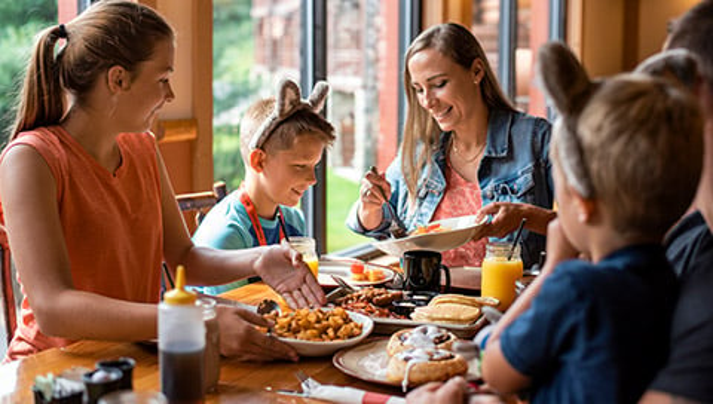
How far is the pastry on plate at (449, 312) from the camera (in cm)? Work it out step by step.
Edge pixels: (411, 313), (480, 316)
Real size: about 14.5 cm
Apparent size = sqrt((480 - 411)^2 + (316 - 313)^2) = 69 px
Focal length: about 810 px
Depth = focal length * real size / apparent size = 810 * 14.5 / 69 = 170.2 cm
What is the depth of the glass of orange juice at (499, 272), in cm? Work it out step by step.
Edge pixels: (516, 246), (499, 310)
Real size: about 15.8 cm
Apparent size = sqrt((516 - 499)^2 + (310 - 246)^2) = 66 px
Depth = focal length * real size / apparent size = 810 * 15.8 / 66 = 193.9 cm
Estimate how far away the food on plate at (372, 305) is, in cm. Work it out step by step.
Edge pixels: (332, 302), (394, 306)
Real size: about 14.2 cm
Apparent size = sqrt((394 - 332)^2 + (306 - 302)^2) = 62 px
Depth = focal length * real size / apparent size = 810 * 14.2 / 62 = 185.5 cm
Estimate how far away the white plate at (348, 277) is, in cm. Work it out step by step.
Edge pixels: (318, 273), (395, 275)
Real size: about 21.5 cm
Apparent size = sqrt((395 - 318)^2 + (275 - 273)^2) = 77 px
Depth = focal length * real size / apparent size = 810 * 21.5 / 77 = 226.2 cm
